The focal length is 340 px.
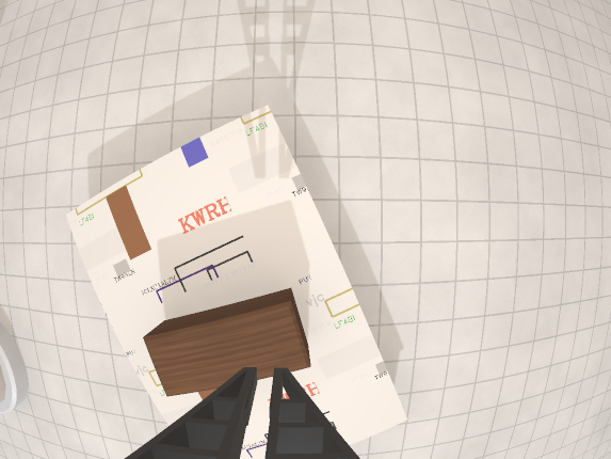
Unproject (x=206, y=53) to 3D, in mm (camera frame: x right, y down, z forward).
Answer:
(-64, -116, 194)

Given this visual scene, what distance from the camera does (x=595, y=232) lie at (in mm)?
208

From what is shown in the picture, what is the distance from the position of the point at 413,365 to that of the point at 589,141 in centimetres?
23.5

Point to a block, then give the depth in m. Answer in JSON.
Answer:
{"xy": [228, 343], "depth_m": 0.138}

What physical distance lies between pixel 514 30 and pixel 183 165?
267 mm

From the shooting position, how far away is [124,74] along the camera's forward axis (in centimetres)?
19.2

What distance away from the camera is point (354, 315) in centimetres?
17.2

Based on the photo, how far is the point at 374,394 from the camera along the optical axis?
0.174 metres

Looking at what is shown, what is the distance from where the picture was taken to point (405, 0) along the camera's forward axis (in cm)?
19.8

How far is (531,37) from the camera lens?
20.2 cm

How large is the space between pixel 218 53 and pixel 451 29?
167mm

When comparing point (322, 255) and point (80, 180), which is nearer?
point (322, 255)

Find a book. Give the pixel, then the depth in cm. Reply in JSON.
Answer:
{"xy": [226, 252], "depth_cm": 16.9}

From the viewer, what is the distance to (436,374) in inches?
8.08

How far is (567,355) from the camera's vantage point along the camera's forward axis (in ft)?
0.690

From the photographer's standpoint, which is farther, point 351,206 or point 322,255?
point 351,206

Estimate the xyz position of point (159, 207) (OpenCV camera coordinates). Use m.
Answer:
(-0.077, -0.012, 0.167)

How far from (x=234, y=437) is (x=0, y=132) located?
0.293 meters
